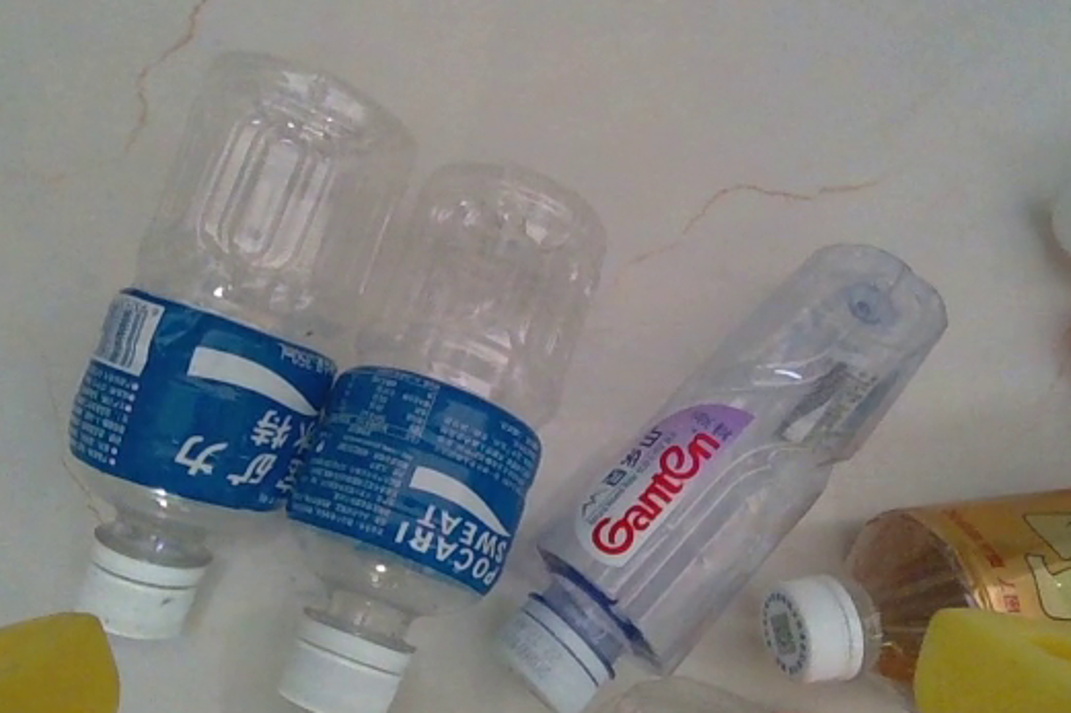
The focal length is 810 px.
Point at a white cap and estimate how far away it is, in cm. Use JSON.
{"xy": [344, 677], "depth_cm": 20.4}
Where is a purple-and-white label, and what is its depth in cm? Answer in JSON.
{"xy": [677, 451], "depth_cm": 23.3}
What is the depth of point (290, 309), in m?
0.219
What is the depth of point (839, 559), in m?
0.285
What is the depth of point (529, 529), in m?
0.269
